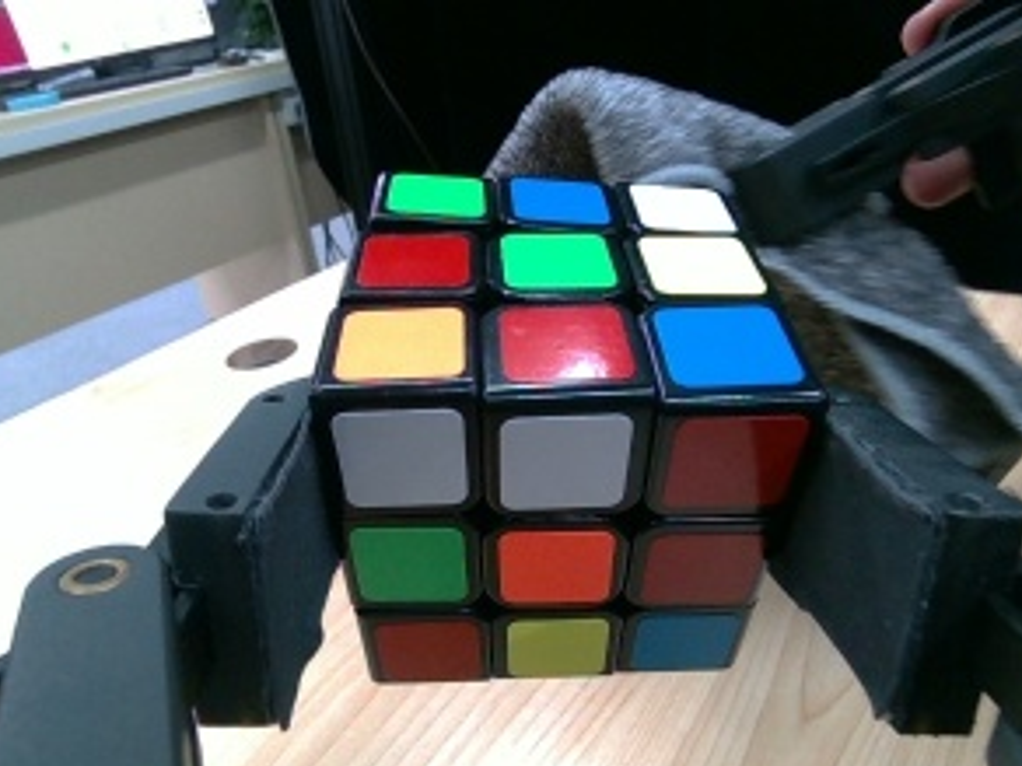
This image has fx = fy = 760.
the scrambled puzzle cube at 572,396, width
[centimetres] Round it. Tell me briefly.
6 centimetres, roughly.
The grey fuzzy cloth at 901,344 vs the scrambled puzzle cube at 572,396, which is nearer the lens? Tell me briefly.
The scrambled puzzle cube, it seems.
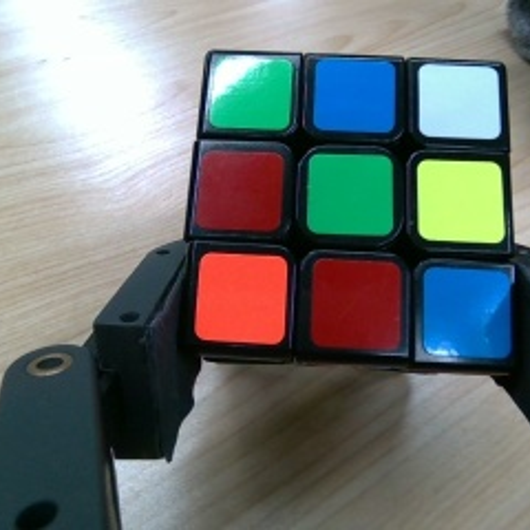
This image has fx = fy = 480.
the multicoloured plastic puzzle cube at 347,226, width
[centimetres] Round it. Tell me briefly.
6 centimetres, roughly.
